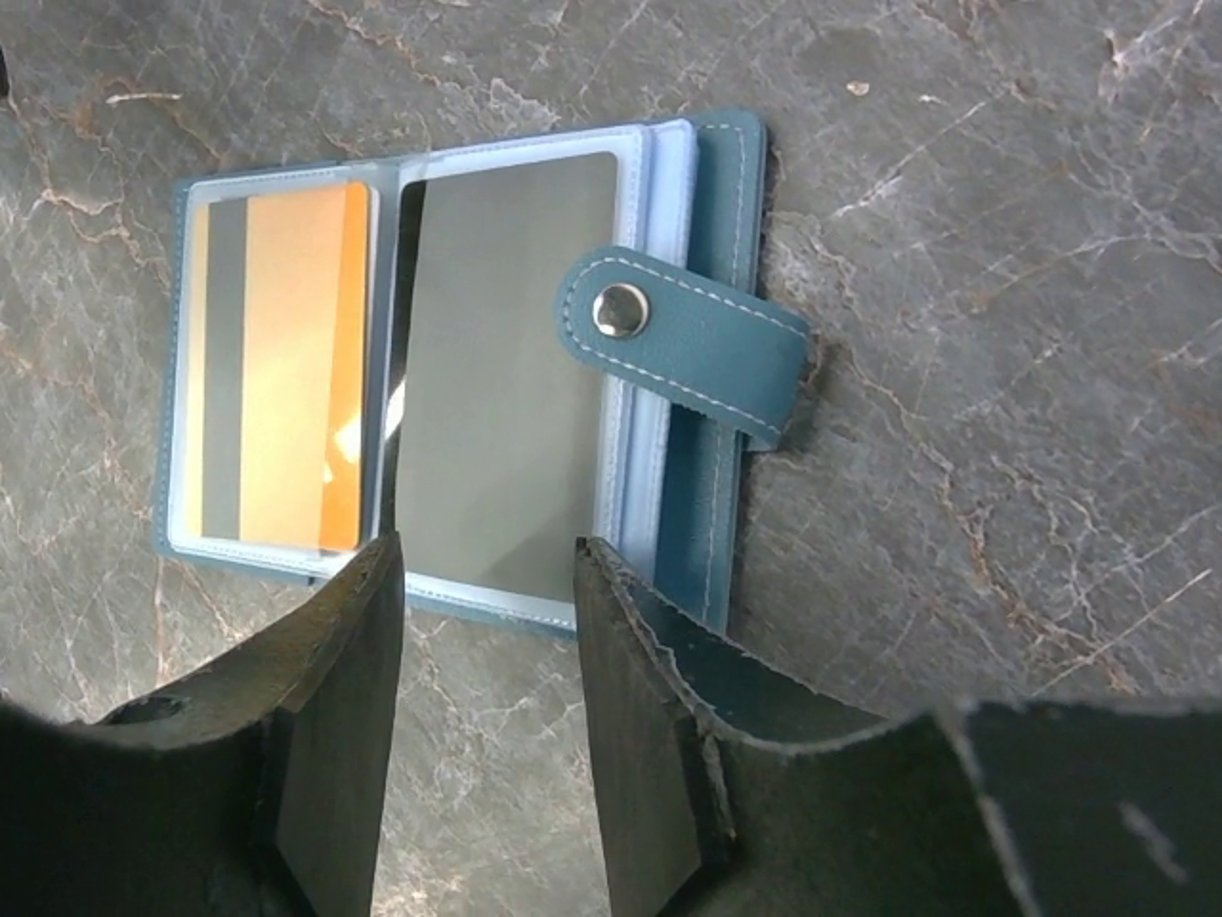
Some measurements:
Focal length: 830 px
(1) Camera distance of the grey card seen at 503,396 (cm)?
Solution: 16.7 centimetres.
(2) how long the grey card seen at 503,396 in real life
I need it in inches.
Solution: 3.3 inches.
